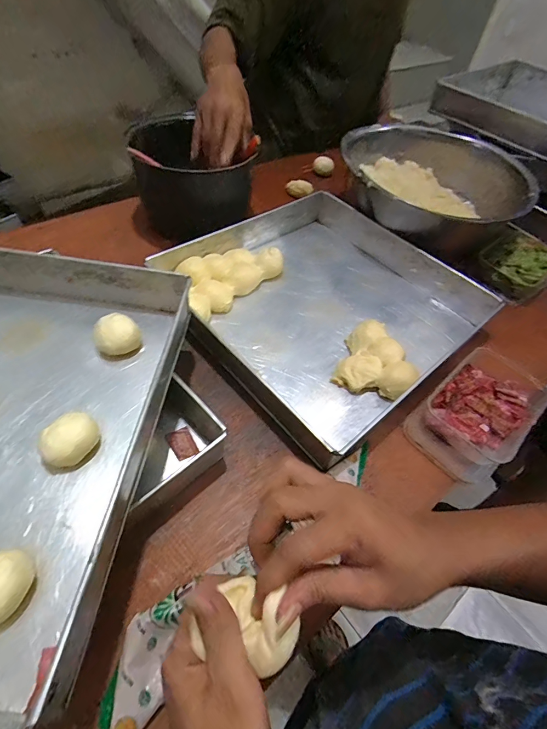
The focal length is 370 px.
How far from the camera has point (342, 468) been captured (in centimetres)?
43.7

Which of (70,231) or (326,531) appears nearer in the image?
(326,531)

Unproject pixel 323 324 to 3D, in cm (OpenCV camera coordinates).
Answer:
(8.4, -6.8, 61.8)

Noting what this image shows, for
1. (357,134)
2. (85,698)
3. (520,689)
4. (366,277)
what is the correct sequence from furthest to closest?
(357,134) > (366,277) > (85,698) > (520,689)

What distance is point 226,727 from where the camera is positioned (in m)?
0.17

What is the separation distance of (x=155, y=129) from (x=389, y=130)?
501mm

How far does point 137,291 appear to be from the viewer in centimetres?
47.9

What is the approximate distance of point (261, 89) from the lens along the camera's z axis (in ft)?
3.19

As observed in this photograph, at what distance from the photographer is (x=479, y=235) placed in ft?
2.08

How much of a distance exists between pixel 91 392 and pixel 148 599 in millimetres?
222

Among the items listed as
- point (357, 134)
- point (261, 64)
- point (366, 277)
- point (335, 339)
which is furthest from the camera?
point (261, 64)

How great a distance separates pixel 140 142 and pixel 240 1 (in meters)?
0.49

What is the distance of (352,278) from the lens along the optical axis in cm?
70.0

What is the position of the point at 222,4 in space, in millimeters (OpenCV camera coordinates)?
(-119, -836, 852)

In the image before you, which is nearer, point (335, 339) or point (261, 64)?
point (335, 339)

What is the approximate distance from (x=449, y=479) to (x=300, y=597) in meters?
0.34

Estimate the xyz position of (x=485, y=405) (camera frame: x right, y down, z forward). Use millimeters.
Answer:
(300, 58, 518)

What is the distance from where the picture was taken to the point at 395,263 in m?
0.70

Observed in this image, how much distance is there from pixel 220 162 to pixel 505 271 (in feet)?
1.83

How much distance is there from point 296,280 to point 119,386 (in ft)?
1.25

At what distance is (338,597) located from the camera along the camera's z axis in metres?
0.20

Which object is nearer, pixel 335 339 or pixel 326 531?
pixel 326 531

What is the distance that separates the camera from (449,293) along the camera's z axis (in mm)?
650
